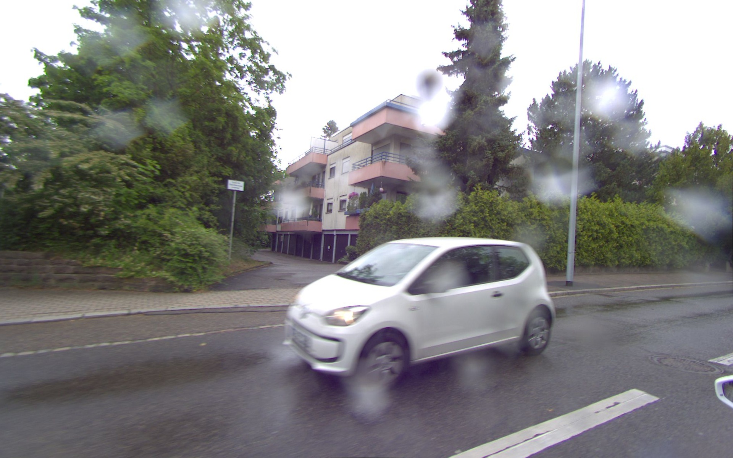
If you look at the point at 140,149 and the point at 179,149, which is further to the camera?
the point at 179,149

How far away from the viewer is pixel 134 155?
905 cm

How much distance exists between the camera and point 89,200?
799 cm

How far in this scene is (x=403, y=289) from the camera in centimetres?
399

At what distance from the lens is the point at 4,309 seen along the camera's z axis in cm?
614

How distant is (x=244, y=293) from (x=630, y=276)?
1442 centimetres

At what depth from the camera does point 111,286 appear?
802 centimetres

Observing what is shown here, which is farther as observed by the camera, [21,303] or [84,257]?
[84,257]

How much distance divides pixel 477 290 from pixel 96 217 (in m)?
8.51

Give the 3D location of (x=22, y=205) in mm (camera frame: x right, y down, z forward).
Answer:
(-7231, -533, 7836)

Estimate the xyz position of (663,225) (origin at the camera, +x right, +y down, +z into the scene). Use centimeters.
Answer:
(1529, -31, 1952)

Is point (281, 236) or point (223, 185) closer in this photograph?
point (223, 185)

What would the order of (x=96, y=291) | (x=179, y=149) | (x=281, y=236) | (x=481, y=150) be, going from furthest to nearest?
(x=281, y=236) > (x=481, y=150) > (x=179, y=149) > (x=96, y=291)

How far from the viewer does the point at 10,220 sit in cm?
803

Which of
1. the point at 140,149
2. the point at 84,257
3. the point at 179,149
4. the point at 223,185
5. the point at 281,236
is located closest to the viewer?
the point at 84,257

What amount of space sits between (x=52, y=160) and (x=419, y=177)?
1386 centimetres

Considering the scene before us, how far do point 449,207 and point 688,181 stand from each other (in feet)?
66.4

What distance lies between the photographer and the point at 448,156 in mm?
14964

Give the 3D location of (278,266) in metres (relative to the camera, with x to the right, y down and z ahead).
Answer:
(-3.20, 1.18, 13.20)

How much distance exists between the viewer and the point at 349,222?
75.0ft

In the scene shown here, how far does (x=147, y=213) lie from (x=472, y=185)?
32.5ft

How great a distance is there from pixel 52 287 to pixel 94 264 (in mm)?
837

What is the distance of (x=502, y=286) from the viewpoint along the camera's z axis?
4.57 meters
